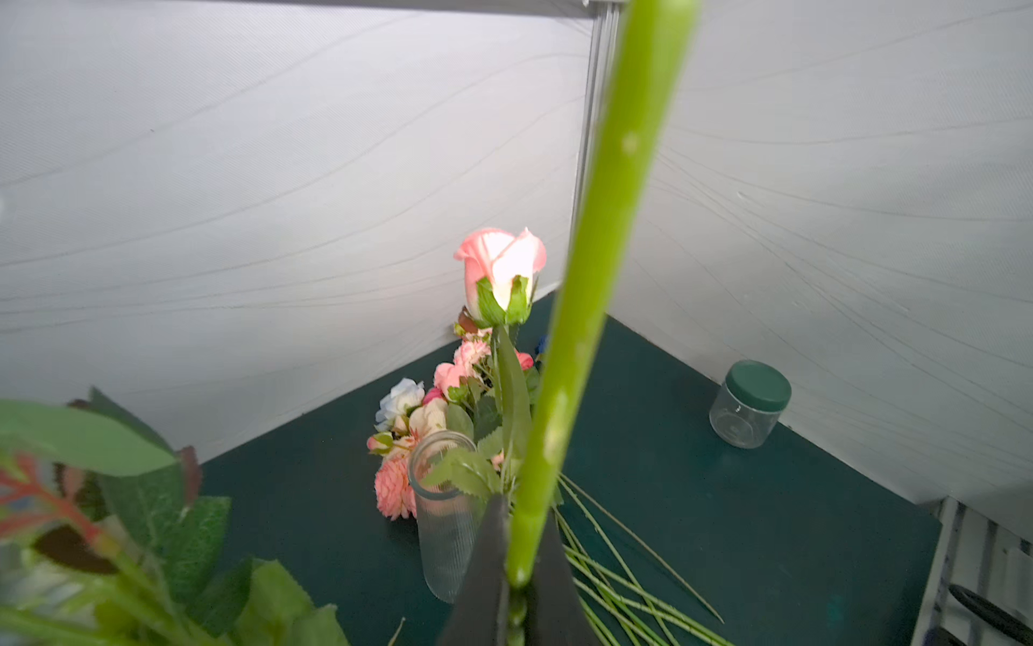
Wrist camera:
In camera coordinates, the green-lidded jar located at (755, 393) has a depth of 525 millimetres.
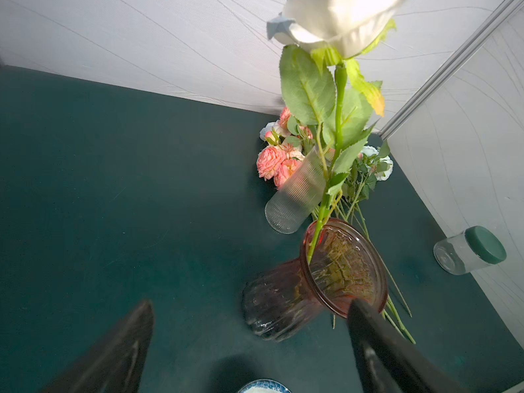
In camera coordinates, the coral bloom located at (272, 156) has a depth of 487 millimetres.
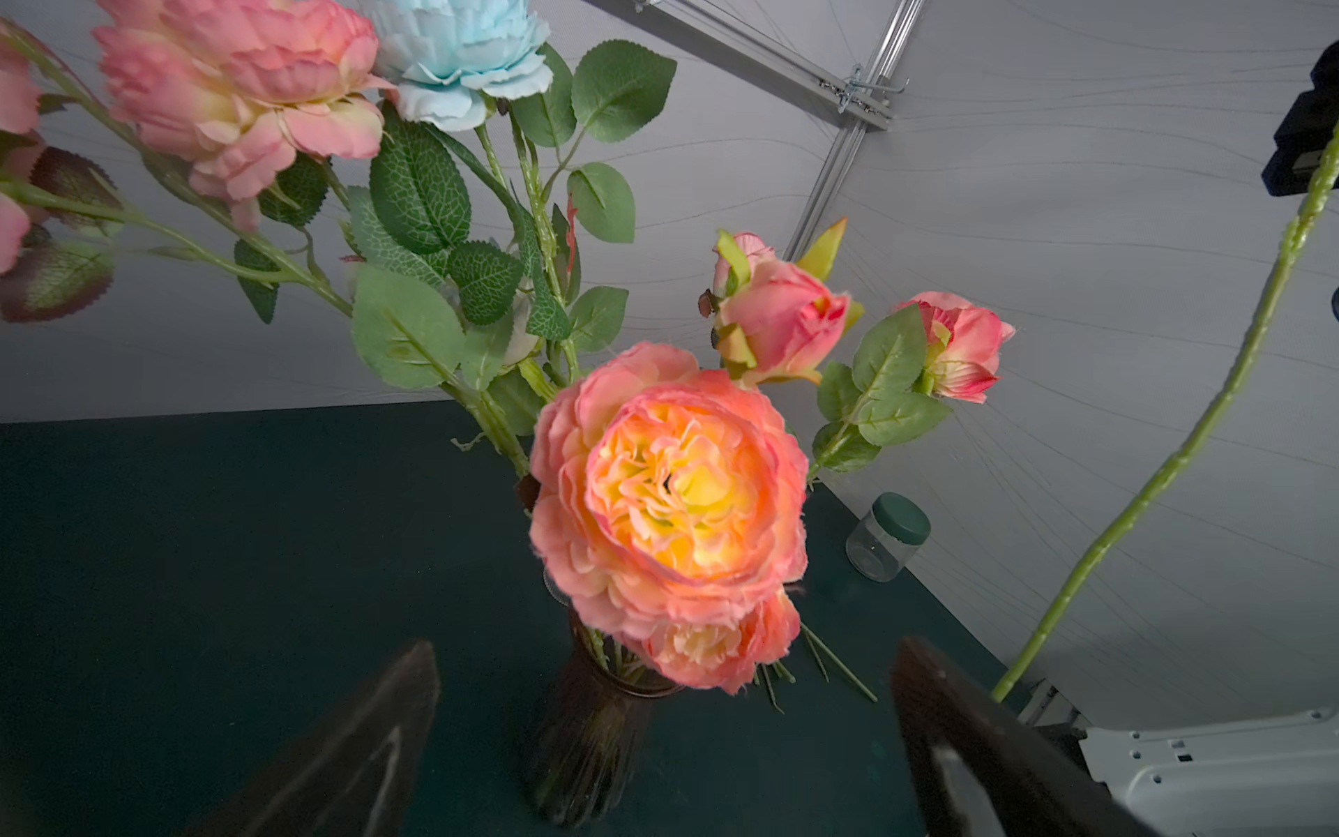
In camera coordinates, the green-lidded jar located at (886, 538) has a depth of 692 millimetres.
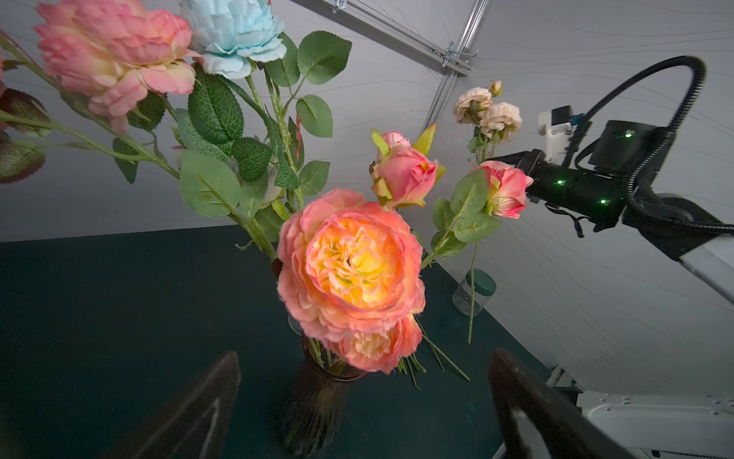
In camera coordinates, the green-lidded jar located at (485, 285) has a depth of 707 millimetres.
